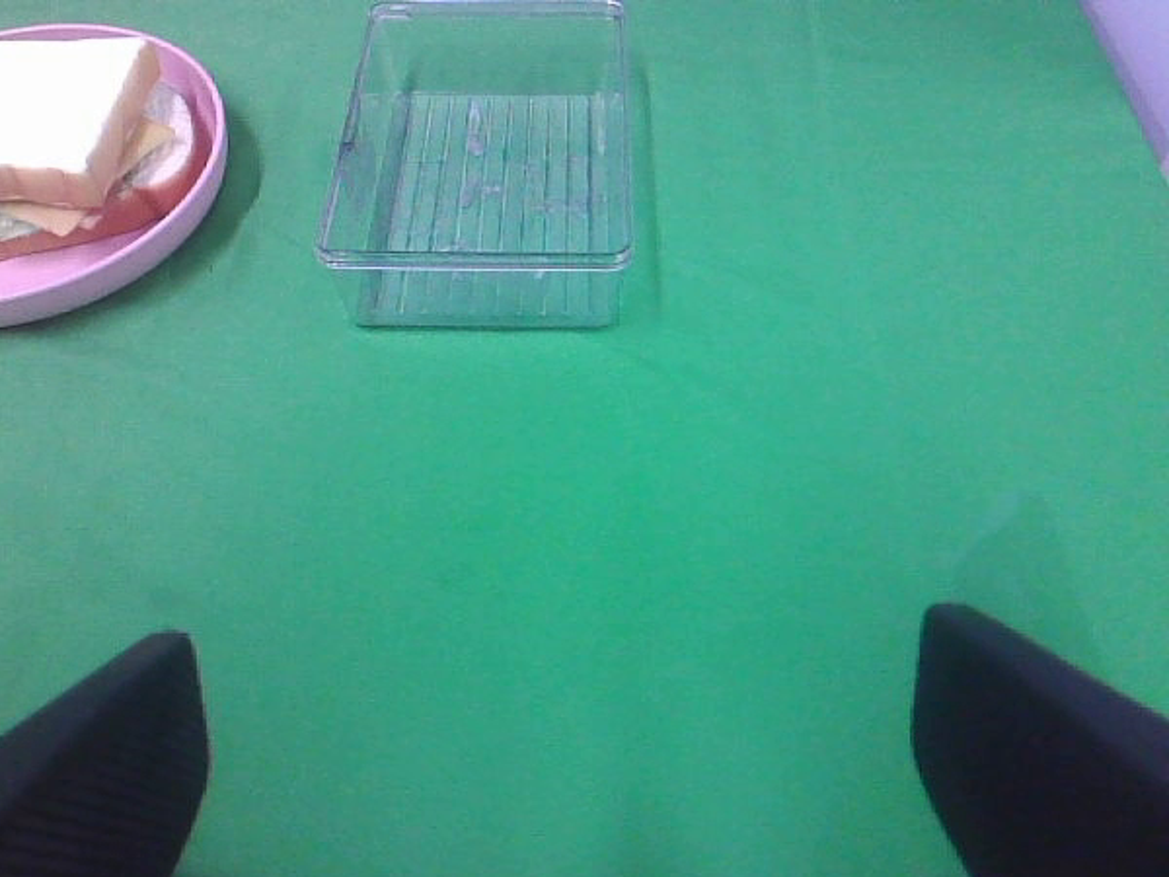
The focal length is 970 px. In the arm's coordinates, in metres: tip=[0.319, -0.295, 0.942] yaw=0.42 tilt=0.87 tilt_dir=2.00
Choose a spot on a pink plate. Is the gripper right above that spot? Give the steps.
Pink plate: pixel (32, 287)
Spot straight below the gripper: (542, 861)
Offset right in the picture ≈ -0.218 m
Offset up in the picture ≈ 0.231 m
Picture right, in the arm's axes = (cos(yaw), sin(yaw)) = (cos(0.42), sin(0.42)) = (0.913, 0.408)
Picture up, in the arm's axes = (-sin(yaw), cos(yaw)) = (-0.408, 0.913)
Move = offset right × picture right + offset up × picture up = -0.218 × (0.913, 0.408) + 0.231 × (-0.408, 0.913) = (-0.293, 0.122) m
Goal = tip + move = (0.319, -0.295) + (-0.293, 0.122) = (0.026, -0.173) m
Distance to move = √((-0.293)² + 0.122²) = 0.317 m
Lined up (within 0.02 m)? 0.317 ≥ 0.02, so no
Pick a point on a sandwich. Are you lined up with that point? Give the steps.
Sandwich: pixel (59, 145)
Spot straight below the gripper: (542, 861)
Offset right in the picture ≈ -0.216 m
Offset up in the picture ≈ 0.300 m
Picture right, in the arm's axes = (cos(yaw), sin(yaw)) = (cos(0.42), sin(0.42)) = (0.913, 0.408)
Picture up, in the arm's axes = (-sin(yaw), cos(yaw)) = (-0.408, 0.913)
Move = offset right × picture right + offset up × picture up = -0.216 × (0.913, 0.408) + 0.300 × (-0.408, 0.913) = (-0.320, 0.186) m
Goal = tip + move = (0.319, -0.295) + (-0.320, 0.186) = (-0.001, -0.109) m
Distance to move = √((-0.320)² + 0.186²) = 0.370 m
Lined up (within 0.02 m)? 0.370 ≥ 0.02, so no
